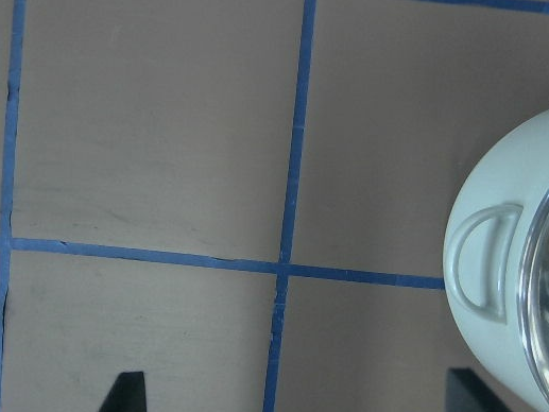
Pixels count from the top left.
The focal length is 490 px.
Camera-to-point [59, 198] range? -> 16.2 inches
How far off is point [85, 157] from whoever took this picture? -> 16.1 inches
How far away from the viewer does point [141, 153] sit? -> 16.2 inches
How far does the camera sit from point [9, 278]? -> 16.3 inches
